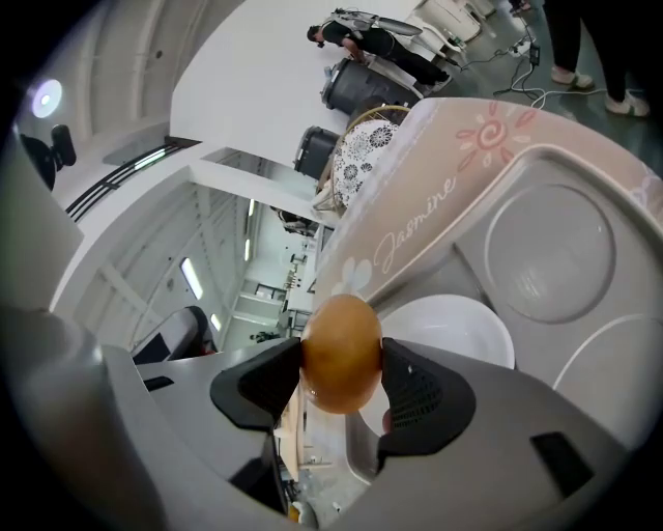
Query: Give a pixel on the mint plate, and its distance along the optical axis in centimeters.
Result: No mint plate in view, so I can't say.
Query: Tell me how far it is between the spot at pixel (480,264) and the food located at (341,353).
Result: 12 cm.
Query: Locate a plate with one point.
Result: (452,330)
